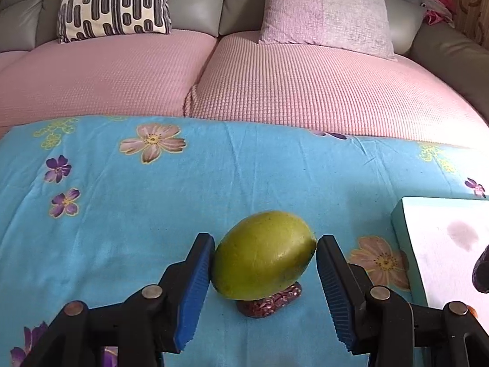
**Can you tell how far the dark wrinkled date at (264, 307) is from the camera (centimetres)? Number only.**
18.8

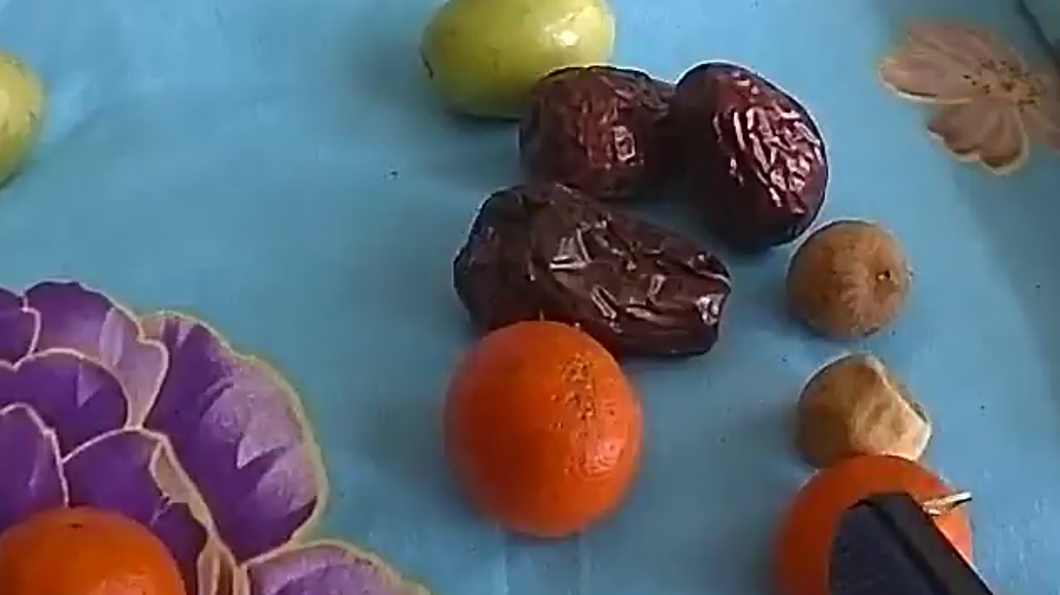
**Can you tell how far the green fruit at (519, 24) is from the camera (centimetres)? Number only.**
25.5

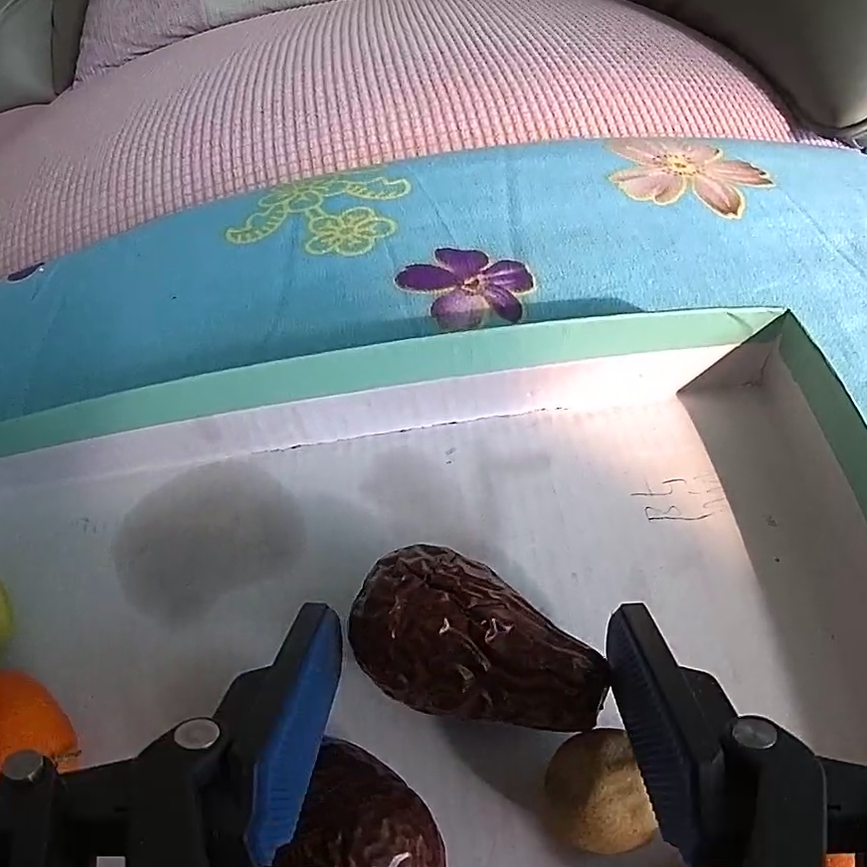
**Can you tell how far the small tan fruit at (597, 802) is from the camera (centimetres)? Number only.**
9.6

